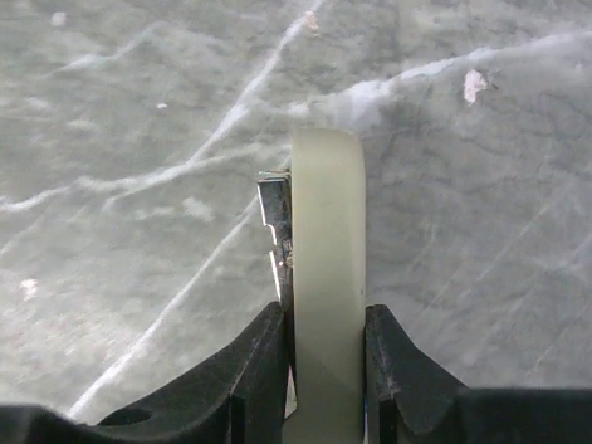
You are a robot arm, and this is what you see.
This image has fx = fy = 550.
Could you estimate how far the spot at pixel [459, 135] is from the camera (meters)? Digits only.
0.155
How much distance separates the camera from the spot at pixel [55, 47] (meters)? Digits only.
0.156
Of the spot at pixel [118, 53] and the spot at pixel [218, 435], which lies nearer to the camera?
spot at pixel [218, 435]
